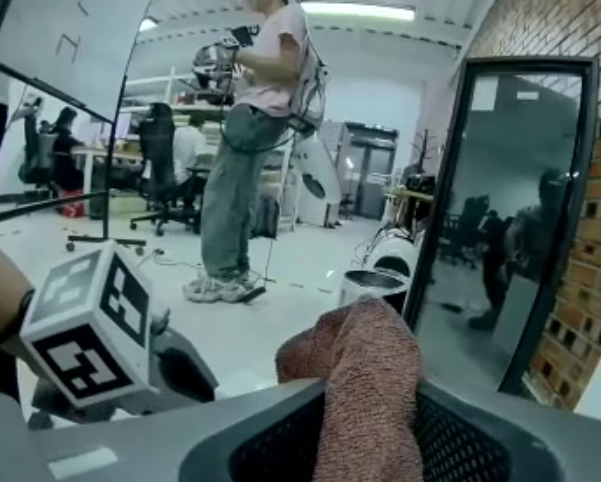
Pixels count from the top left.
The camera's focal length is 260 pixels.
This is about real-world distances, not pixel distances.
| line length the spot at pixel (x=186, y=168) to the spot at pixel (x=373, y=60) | 286.6cm |
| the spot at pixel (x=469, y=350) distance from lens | 59.1cm |
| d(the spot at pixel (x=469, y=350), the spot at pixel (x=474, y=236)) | 32.4cm |
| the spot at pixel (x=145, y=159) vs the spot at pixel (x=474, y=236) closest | the spot at pixel (x=474, y=236) |
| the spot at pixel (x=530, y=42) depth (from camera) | 81.8cm |
